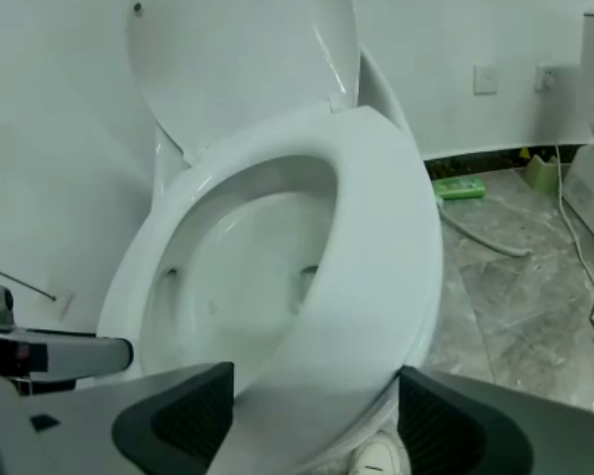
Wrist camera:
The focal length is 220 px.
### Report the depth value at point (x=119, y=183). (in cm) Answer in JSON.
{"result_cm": 72.7}

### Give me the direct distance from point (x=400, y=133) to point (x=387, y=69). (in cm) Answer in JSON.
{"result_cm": 49.1}

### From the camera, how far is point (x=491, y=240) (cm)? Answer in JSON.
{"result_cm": 50.4}

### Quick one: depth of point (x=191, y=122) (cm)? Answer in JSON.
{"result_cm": 35.7}

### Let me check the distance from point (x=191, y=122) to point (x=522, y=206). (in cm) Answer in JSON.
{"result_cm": 94.3}

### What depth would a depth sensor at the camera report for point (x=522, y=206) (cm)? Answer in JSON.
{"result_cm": 52.5}

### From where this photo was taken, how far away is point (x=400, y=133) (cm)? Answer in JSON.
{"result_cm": 21.3}

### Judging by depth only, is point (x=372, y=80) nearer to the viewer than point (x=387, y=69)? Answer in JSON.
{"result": true}

